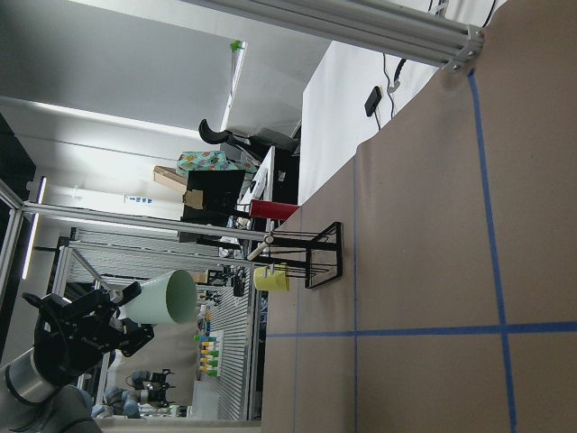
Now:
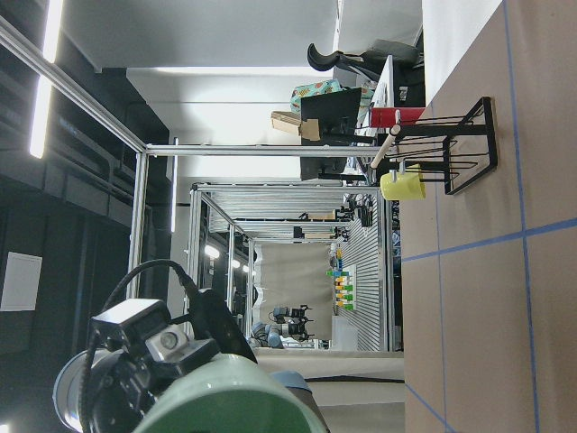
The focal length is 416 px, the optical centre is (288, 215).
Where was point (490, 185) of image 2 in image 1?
[337, 289]
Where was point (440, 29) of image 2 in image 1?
[313, 143]
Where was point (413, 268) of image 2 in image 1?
[275, 345]
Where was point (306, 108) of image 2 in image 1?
[192, 180]
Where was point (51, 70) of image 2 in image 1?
out of view
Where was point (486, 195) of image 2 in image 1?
[333, 296]
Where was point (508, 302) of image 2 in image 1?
[342, 386]
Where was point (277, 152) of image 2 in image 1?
[162, 225]
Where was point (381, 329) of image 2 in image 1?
[242, 398]
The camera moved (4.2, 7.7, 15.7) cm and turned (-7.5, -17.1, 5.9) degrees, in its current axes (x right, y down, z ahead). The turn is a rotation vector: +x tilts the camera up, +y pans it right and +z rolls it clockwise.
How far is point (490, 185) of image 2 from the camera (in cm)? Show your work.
Match in image 1: (337, 289)
Lens distortion: small
Without the rotation = (337, 289) rotated by (7.5, 17.1, -5.9) degrees = (475, 225)
Disparity in y = 225 − 185 = 40 px
Pixels from centre = 225 − 215 = 10 px
Depth = (focal length × move down − pixels from centre × move ahead) ÷ disparity = (416 × 7.7 − 10 × 15.7) ÷ 40 = (3203.2 − 157) ÷ 40 = 3046.2 ÷ 40 = 76.2 cm
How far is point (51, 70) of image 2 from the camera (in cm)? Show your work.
Match in image 1: out of view, so can't triangulate
Depth by eye ≈ 93.2 cm
